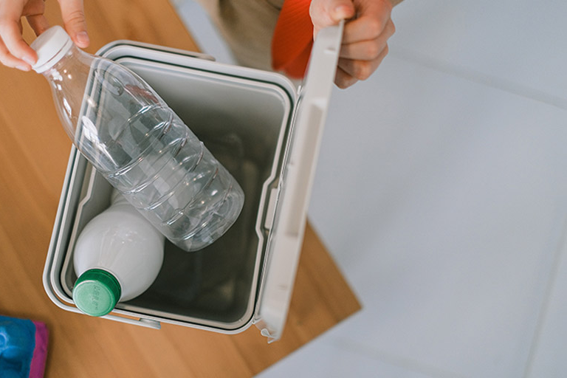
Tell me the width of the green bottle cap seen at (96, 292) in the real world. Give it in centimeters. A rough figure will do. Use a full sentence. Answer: Side to side, the width of the green bottle cap seen at (96, 292) is about 4 cm.
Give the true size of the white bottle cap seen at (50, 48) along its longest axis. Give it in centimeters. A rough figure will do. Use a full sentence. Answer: Measured along its longest side, the white bottle cap seen at (50, 48) is about 4 cm.
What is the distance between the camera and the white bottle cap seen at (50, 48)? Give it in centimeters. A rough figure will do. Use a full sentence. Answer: The estimated depth of the white bottle cap seen at (50, 48) from the camera is 42 cm.
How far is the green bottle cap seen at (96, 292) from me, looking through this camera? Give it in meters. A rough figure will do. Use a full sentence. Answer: The green bottle cap seen at (96, 292) appears at a camera distance of 0.44 m.
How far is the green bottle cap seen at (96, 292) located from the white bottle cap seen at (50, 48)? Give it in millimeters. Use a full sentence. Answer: In the real scene, the green bottle cap seen at (96, 292) and the white bottle cap seen at (50, 48) are separated by 198 mm, point to point.
